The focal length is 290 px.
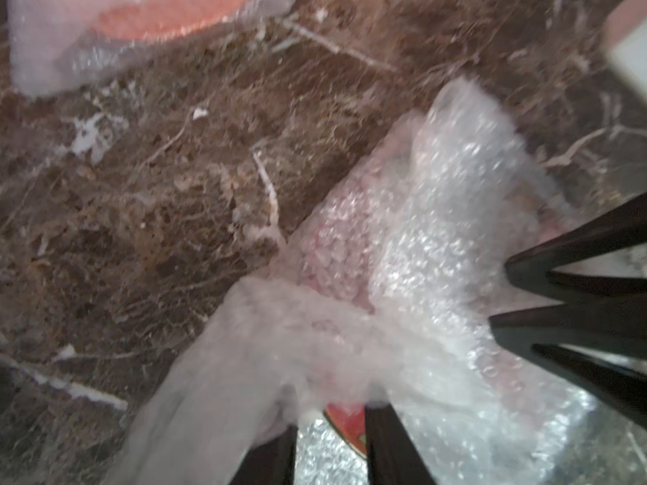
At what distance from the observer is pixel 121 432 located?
0.507 feet

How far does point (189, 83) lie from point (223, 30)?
41 mm

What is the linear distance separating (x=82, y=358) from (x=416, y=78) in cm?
24.9

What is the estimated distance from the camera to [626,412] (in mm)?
96

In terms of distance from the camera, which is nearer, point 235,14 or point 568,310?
point 568,310

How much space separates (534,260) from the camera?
135mm

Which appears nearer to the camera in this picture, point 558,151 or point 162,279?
point 162,279

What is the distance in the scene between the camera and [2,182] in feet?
0.550

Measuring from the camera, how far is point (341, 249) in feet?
0.529

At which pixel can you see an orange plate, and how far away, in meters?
(172, 14), 0.163 meters

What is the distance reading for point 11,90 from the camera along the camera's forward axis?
6.91 inches

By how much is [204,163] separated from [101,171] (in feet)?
0.191

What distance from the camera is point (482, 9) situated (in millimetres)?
199

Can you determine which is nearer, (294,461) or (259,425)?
(294,461)

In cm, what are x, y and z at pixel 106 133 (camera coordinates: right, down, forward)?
(-12.9, -6.1, 17.4)

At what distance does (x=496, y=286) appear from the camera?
0.518 feet

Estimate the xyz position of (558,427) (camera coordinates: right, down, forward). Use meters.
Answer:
(0.130, 0.095, 0.161)

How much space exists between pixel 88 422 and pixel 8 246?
0.100 meters
